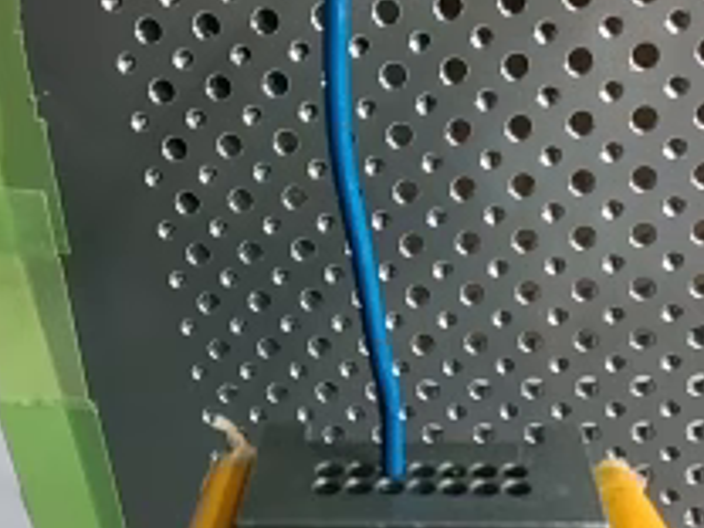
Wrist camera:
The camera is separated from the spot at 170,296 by 39.3 centimetres.
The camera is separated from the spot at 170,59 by 35.3 centimetres.
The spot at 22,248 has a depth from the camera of 39.6 centimetres.
